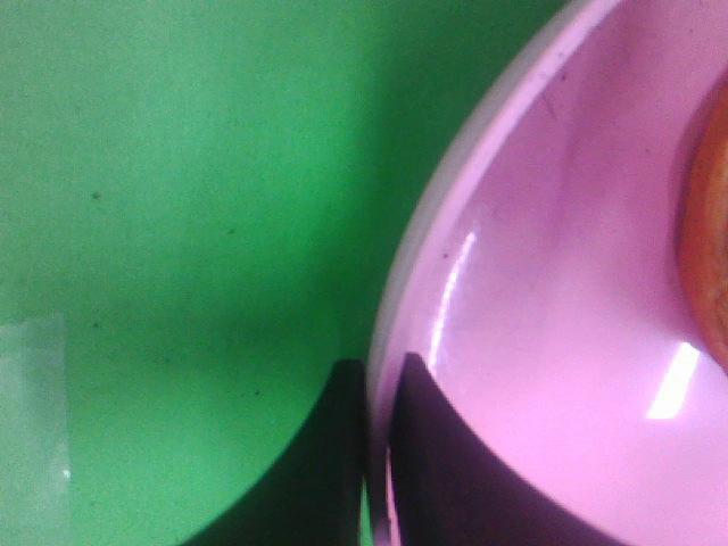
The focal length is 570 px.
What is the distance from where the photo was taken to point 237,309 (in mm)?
116

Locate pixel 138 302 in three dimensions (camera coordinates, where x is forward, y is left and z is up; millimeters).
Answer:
(112, 44, -10)

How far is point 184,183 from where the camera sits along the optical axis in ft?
0.348

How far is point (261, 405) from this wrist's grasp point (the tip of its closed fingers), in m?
0.029

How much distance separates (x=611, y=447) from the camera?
0.138 meters

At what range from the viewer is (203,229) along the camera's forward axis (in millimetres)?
110

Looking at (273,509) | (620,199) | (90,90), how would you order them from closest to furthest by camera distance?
(273,509)
(90,90)
(620,199)

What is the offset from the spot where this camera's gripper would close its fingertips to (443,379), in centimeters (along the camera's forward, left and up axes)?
(0.3, -1.1, 1.2)

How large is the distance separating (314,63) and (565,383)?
0.088 metres

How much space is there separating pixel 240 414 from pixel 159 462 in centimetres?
2.0

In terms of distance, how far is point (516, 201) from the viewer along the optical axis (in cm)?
11.3

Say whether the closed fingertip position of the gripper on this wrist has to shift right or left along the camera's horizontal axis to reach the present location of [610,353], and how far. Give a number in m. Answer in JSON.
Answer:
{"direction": "right", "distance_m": 0.051}

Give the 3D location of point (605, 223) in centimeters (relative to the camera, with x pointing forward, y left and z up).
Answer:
(11.9, -5.0, 0.6)

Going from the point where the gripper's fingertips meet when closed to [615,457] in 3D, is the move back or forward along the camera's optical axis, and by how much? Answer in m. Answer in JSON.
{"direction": "forward", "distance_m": 0.023}

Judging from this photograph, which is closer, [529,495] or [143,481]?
[529,495]

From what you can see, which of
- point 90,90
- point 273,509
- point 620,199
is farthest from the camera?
point 620,199

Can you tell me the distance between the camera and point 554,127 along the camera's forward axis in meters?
0.110

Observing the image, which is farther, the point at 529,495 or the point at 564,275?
the point at 564,275

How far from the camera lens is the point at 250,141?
4.17 inches

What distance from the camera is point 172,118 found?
0.102 m

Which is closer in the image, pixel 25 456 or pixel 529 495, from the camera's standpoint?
pixel 529 495

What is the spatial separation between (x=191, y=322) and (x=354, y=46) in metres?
0.062

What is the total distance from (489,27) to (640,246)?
56 millimetres

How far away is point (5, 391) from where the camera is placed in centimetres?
11.1

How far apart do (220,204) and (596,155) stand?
74 millimetres

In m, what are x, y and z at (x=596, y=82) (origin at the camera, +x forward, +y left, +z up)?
(0.108, -0.044, 0.032)

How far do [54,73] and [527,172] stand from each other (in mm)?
86
